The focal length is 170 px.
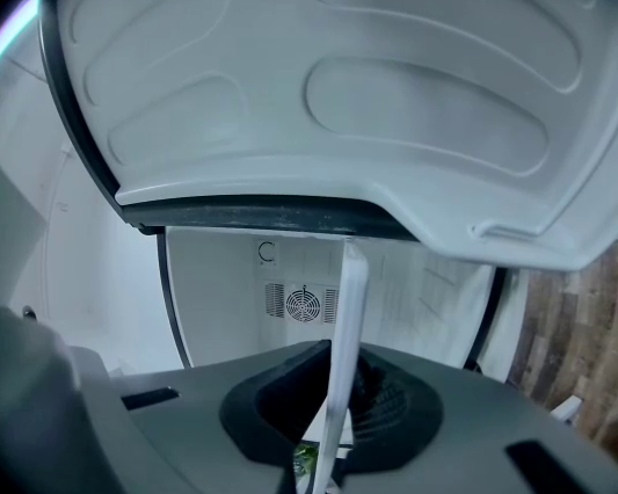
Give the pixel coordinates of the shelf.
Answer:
(344, 336)

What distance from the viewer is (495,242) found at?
0.05 meters

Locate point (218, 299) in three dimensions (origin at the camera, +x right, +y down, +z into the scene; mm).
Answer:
(-173, 97, 311)

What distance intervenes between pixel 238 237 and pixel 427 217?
1.164 feet

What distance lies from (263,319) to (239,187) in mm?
418

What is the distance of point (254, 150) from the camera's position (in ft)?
0.30

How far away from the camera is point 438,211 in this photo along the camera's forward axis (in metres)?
0.06

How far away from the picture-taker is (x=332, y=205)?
0.10m

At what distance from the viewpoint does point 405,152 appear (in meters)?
0.07

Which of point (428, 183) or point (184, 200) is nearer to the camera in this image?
point (428, 183)

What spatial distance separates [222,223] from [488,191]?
0.17m

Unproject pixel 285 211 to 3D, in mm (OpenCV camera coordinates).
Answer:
(-15, -22, 110)

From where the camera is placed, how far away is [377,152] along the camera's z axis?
0.08 meters

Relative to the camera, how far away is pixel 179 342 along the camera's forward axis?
235 mm

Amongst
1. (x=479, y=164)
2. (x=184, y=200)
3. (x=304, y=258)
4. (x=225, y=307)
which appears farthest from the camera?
(x=304, y=258)

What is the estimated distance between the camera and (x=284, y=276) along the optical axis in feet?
1.35

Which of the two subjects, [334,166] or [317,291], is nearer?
[334,166]

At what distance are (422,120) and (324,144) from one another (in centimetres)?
5.0
